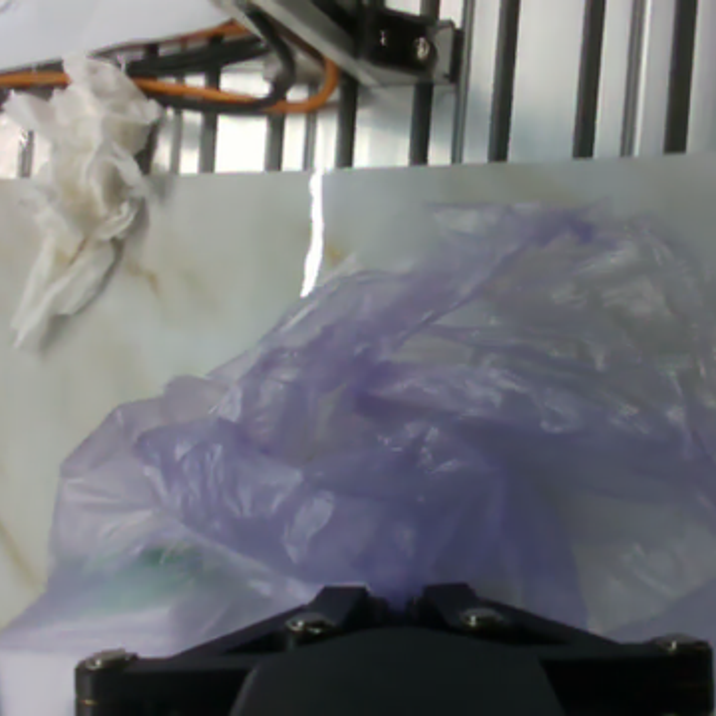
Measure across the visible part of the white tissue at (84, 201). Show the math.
Physical span ≈ 12.9 cm
Endpoints: (81, 56), (87, 301)
Span in pixels = √((87 - 81)² + (301 - 56)²) = 245 px
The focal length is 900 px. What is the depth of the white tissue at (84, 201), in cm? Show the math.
Depth = focal length · physical span / span in pixels = 900 · 12.9 / 245 = 47.4 cm
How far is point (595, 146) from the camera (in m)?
0.40
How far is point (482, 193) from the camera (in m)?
0.42
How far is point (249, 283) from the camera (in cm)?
46.0
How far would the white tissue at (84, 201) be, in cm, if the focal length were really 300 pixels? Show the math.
Depth = focal length · physical span / span in pixels = 300 · 12.9 / 245 = 15.8 cm
